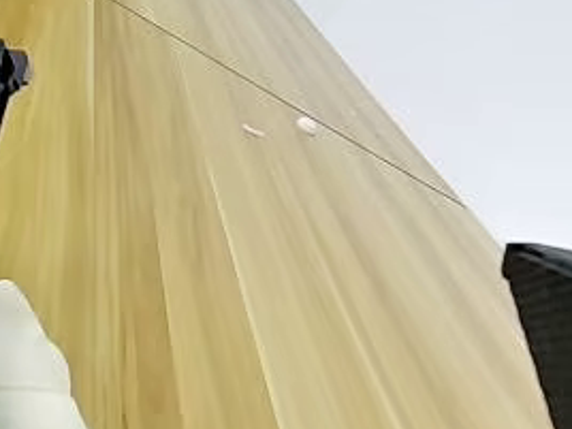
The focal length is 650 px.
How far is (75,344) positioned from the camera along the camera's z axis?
0.326 meters

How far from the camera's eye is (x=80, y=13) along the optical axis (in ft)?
2.282

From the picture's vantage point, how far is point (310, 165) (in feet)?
2.550

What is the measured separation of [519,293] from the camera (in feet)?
0.333

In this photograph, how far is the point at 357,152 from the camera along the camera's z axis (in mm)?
929

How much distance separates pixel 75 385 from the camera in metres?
0.306
